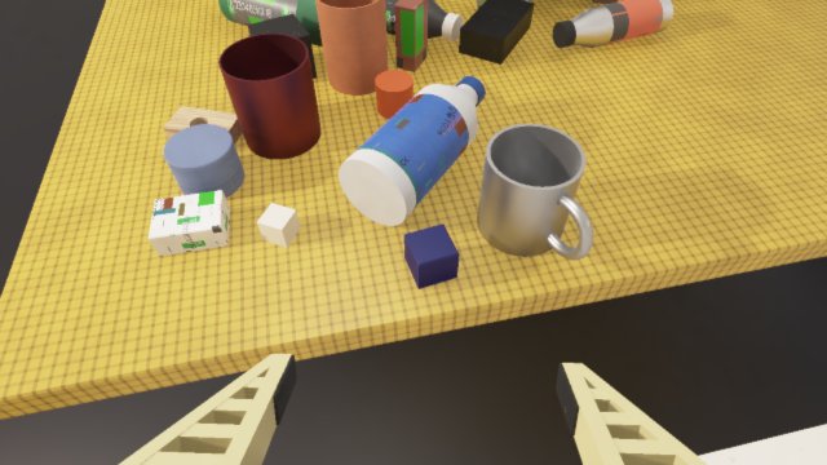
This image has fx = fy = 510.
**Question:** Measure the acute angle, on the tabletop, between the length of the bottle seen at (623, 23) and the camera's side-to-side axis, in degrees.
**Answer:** 21

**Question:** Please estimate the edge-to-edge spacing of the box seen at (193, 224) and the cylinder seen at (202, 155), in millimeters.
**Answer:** 11

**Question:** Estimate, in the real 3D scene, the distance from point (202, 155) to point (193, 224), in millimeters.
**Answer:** 64

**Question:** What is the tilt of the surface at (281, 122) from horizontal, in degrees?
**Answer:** 89

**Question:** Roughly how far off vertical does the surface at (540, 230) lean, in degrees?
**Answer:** 0

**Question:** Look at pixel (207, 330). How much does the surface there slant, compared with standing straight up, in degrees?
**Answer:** 90

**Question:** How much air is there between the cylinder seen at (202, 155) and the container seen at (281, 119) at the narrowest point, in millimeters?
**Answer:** 19

